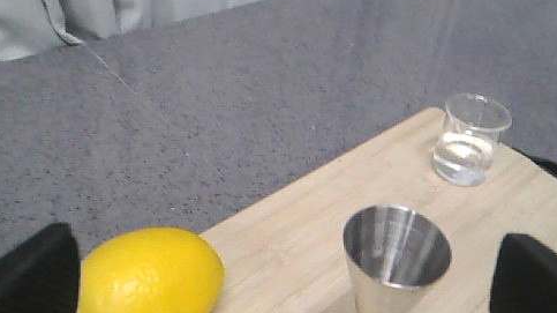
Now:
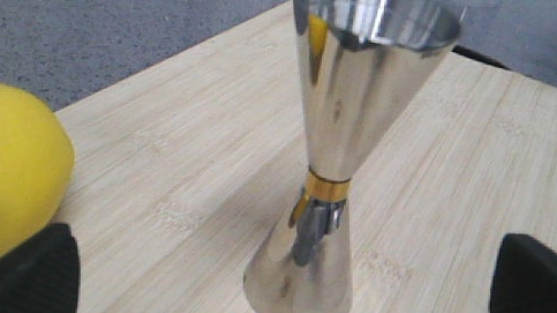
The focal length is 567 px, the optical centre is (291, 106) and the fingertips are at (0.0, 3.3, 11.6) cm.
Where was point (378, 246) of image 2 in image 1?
out of view
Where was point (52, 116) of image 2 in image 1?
[211, 250]
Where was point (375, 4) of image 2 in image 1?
[397, 246]
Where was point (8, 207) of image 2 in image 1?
out of view
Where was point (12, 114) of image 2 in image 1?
[189, 260]
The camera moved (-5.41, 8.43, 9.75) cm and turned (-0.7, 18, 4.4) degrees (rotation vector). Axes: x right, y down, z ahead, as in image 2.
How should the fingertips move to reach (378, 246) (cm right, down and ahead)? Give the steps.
Same point in image 1: out of view, so can't triangulate
Estimated depth ≈ 24.2 cm
Right of the camera = (x − centre x) × depth / focal length = (378 − 291) × 24.2 / 567 = 3.7 cm
Down from the camera = (y − centre y) × depth / focal length = (246 − 106) × 24.2 / 567 = 6.0 cm
Offset = (right, down, depth) − fingertips = (3.7, 6.0, 24.2) − (0.0, 3.3, 11.6) = (3.7, 2.7, 12.6) cm
Is that point where the fingertips would close? no
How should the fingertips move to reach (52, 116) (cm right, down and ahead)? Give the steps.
Same point in image 1: (211, 250)
Lens distortion: small
Corrected for the turn = (211, 250) rotated by (0.7, -18, -4.4) degrees = (28, 270)
Disparity in y = 270 − 116 = 154 px
Pixels from centre = 270 − 106 = 164 px
Depth = (focal length × move down − pixels from centre × move ahead) / disparity = (567 × 8.43 − 164 × 9.75) / 154 = (4779.81 − 1599) / 154 = 3180.81 / 154 = 20.7 cm
Right of the camera = (x − centre x) × depth / focal length = (52 − 291) × 20.7 / 567 = -8.7 cm
Down from the camera = (y − centre y) × depth / focal length = (116 − 106) × 20.7 / 567 = 0.4 cm
Offset = (right, down, depth) − fingertips = (-8.7, 0.4, 20.7) − (0.0, 3.3, 11.6) = (-8.7, -2.9, 9.1) cm
Is that point where the fingertips would close? no
